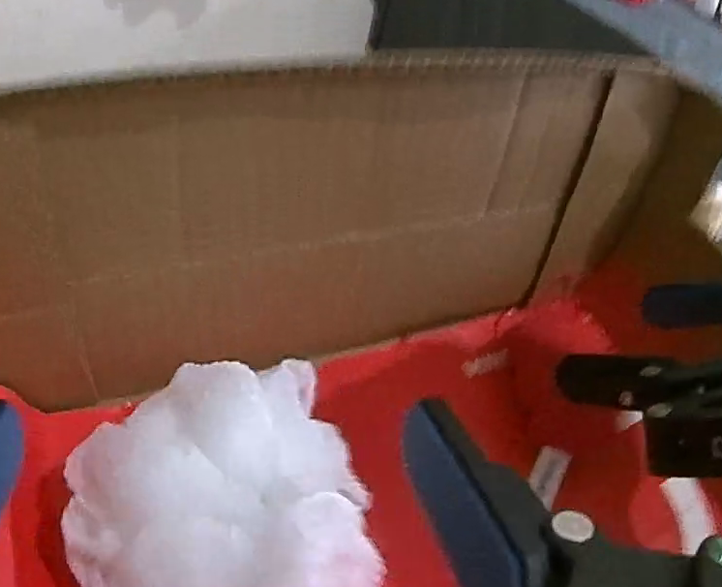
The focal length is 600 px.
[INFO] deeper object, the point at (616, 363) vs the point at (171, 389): point at (616, 363)
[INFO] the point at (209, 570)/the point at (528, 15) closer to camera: point at (209, 570)
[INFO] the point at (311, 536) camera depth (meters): 0.148
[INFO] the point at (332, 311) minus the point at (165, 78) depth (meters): 0.101
